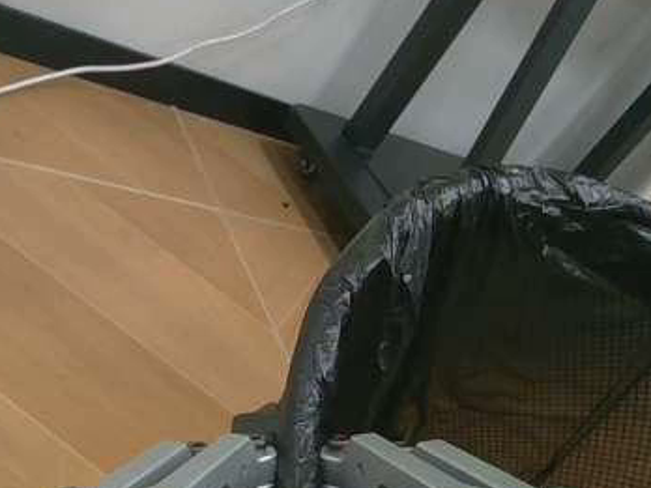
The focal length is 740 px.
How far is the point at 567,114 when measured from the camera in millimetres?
1407

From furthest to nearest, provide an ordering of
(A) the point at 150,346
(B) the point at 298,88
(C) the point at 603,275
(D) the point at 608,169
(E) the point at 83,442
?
(D) the point at 608,169
(B) the point at 298,88
(A) the point at 150,346
(E) the point at 83,442
(C) the point at 603,275

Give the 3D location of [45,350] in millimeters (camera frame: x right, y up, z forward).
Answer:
(-225, -86, 574)

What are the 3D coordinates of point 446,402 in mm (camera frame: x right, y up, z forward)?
(43, -57, 269)

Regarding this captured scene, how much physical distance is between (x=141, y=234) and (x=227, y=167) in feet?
0.828

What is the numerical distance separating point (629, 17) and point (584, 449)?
46.86 inches

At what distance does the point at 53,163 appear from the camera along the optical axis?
30.52 inches

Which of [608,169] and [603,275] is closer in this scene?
[603,275]

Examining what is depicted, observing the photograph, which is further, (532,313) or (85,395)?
(85,395)

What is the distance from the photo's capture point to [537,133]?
1.412 meters

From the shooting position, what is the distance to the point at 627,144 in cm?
133.2

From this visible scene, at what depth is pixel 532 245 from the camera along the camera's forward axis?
0.254 m

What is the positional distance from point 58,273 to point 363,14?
24.58 inches

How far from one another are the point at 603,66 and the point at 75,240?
1.025 metres

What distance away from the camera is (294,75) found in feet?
3.590

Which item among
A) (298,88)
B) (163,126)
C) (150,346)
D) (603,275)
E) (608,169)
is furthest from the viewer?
(608,169)

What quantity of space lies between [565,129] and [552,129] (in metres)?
0.032

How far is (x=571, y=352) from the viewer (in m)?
0.269

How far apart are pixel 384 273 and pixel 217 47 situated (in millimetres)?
863

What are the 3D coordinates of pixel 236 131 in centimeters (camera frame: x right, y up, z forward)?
(-13.4, 16.6, 109.7)

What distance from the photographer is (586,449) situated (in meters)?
0.273

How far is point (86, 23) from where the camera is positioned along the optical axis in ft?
2.995

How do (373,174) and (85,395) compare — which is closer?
(85,395)
